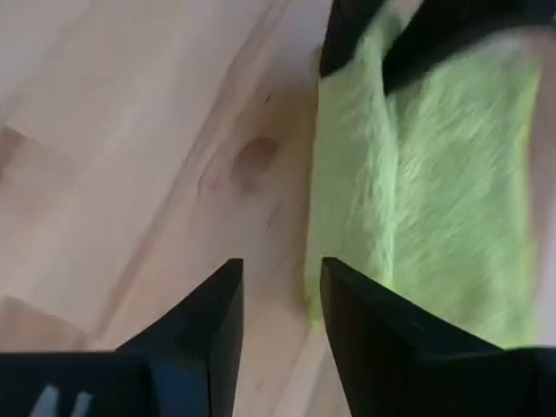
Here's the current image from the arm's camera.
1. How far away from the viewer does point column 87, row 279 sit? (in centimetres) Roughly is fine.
15 centimetres
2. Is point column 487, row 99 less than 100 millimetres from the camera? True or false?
false
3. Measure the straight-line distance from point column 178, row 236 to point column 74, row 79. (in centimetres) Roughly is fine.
9 centimetres
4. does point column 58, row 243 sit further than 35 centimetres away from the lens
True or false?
false
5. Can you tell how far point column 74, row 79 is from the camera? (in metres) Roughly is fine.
0.17 metres
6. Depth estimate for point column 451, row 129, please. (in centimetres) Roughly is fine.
20 centimetres
